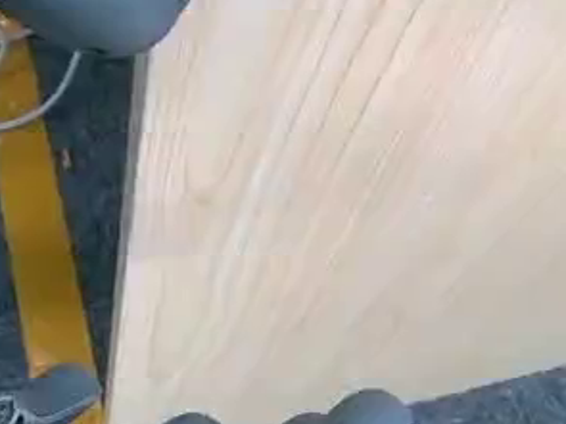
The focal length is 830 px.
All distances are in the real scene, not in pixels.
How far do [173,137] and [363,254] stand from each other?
17.5 centimetres

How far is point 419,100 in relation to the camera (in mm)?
308

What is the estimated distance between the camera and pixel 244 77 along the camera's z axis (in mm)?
260

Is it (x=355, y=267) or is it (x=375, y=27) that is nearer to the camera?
(x=375, y=27)

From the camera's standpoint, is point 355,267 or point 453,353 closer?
point 355,267

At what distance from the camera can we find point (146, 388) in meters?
0.517

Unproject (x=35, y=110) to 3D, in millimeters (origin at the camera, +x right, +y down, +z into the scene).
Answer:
(-273, -112, 889)

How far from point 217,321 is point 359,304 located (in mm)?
93

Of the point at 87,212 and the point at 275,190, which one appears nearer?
the point at 275,190

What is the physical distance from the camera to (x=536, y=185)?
0.412 metres

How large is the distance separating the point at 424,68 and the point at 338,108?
32mm

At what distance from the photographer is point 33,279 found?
0.805 metres

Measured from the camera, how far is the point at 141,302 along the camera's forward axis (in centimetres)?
39.0

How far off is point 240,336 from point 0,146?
493mm

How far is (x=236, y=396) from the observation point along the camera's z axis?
595mm

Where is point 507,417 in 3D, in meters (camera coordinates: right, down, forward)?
(0.212, 0.197, 0.826)

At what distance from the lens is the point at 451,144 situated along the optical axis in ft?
1.140

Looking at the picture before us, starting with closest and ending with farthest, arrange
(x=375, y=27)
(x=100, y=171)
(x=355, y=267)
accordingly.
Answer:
(x=375, y=27) → (x=355, y=267) → (x=100, y=171)

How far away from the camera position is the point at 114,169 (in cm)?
88.3

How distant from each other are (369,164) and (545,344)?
47.5 centimetres

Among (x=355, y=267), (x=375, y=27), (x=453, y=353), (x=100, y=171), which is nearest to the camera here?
(x=375, y=27)

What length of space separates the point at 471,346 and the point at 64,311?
1.250ft

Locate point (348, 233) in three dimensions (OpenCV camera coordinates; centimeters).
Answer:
(2.9, 1.0, 39.6)
